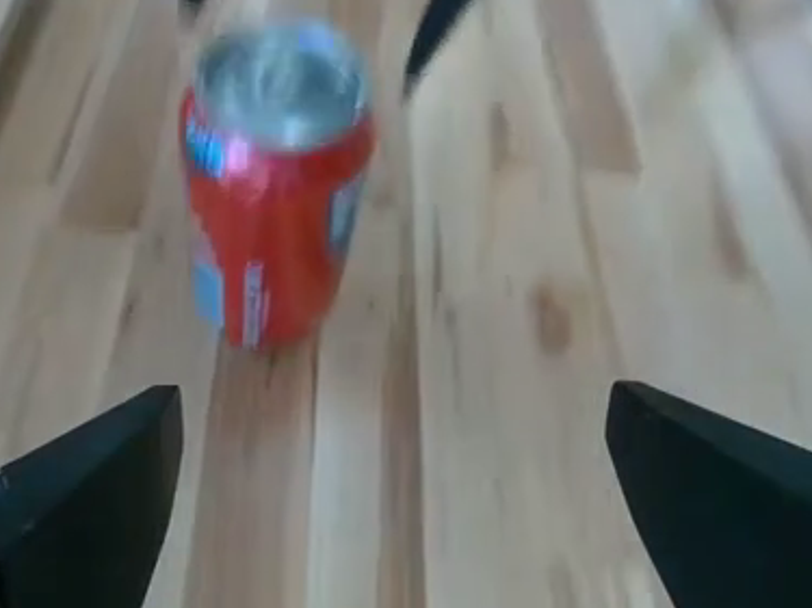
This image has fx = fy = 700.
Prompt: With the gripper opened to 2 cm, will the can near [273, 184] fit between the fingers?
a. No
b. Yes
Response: a. No

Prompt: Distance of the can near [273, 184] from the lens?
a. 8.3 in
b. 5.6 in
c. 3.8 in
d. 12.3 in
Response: a. 8.3 in

